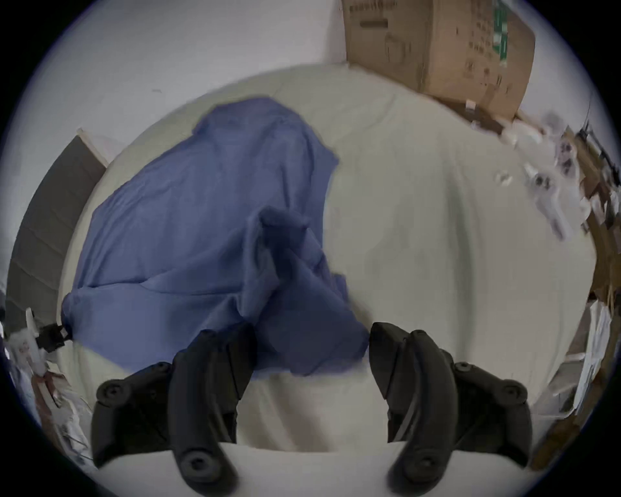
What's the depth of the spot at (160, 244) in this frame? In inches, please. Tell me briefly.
In camera coordinates, the spot at (160, 244) has a depth of 6.7 inches.
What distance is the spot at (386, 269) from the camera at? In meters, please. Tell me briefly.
From the lens, the spot at (386, 269) is about 0.127 meters away.
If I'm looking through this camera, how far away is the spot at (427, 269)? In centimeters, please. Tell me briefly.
The distance between the lens and the spot at (427, 269) is 12.2 centimeters.
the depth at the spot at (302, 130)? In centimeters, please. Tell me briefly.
The spot at (302, 130) is at a depth of 22.4 centimeters.
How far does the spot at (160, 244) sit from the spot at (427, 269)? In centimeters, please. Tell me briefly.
Straight-line distance, the spot at (427, 269) to the spot at (160, 244): 26.9 centimeters.
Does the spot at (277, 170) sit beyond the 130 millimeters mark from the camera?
yep
